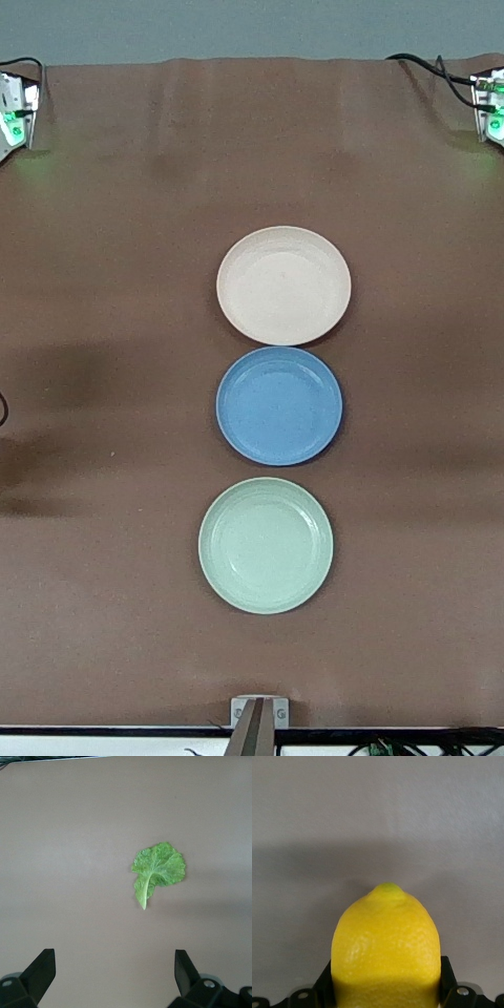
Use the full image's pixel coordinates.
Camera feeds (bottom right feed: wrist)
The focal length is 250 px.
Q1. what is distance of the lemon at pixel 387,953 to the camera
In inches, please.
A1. 4.5

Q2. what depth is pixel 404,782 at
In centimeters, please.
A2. 17.6

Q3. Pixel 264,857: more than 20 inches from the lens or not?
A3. no

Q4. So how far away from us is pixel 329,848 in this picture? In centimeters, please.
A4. 18.8

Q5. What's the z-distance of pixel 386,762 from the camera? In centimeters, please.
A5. 17.4

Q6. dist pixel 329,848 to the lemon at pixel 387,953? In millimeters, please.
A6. 102

